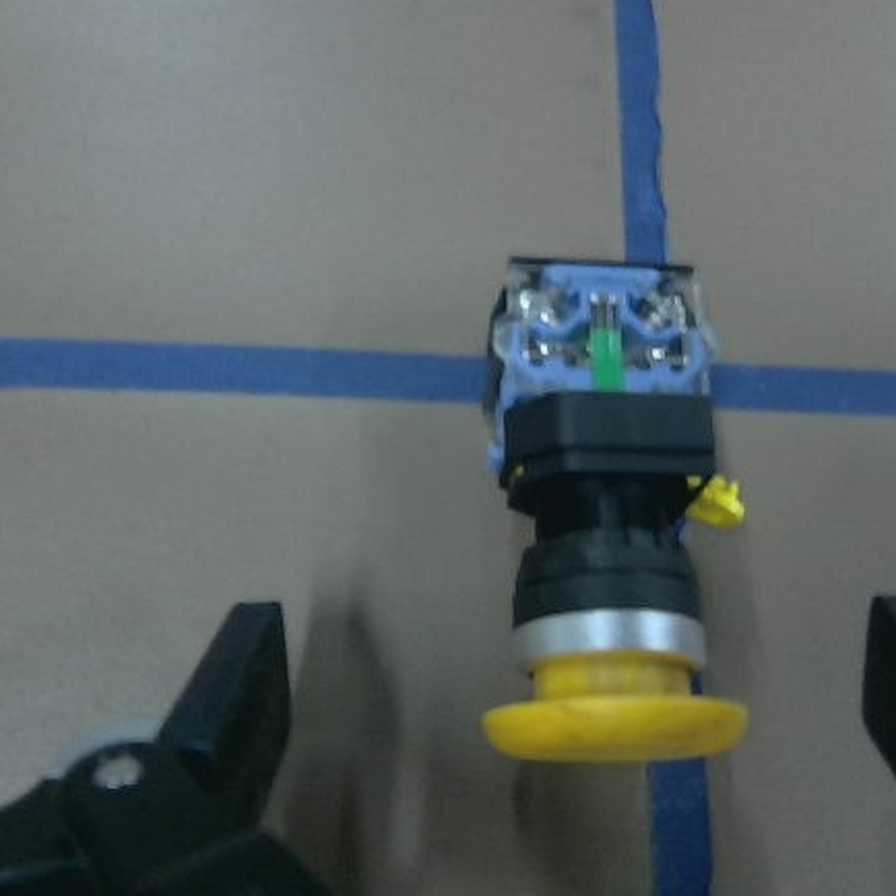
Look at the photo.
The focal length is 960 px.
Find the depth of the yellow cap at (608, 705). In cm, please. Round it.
Around 13 cm.
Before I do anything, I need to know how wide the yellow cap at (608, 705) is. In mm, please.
Around 14 mm.
